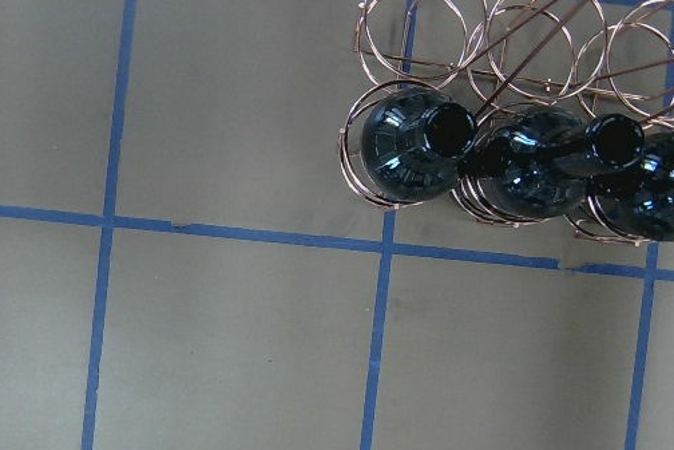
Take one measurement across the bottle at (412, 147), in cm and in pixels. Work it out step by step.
Actual size ≈ 7.0 cm
Endpoints: (392, 195), (437, 91)
Size in the image = √((437 - 392)² + (195 - 91)²) = 113 px
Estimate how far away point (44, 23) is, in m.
0.532
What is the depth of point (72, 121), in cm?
53.6
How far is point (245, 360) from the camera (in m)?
0.547
